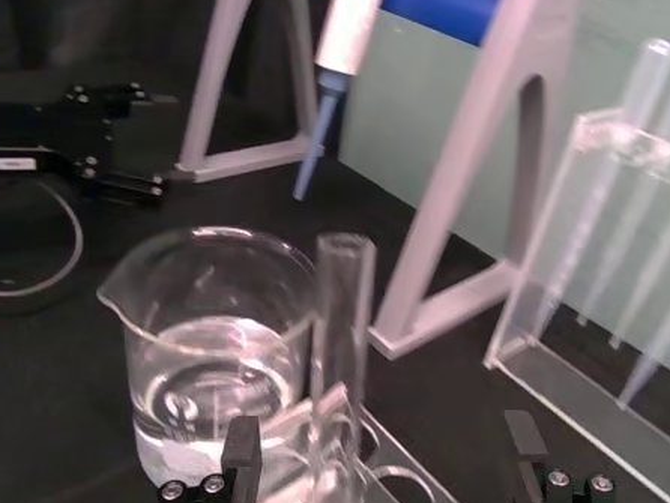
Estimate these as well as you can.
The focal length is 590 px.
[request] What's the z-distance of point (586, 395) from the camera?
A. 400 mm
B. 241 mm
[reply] A
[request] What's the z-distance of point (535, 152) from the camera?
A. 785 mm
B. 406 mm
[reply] B
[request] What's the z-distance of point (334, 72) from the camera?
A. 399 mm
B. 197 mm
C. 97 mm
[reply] A
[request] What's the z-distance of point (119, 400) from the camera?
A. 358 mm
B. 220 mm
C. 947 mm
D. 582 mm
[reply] A
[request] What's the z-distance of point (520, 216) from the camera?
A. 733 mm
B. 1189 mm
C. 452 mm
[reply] C
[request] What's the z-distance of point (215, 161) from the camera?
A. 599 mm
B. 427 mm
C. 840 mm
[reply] A
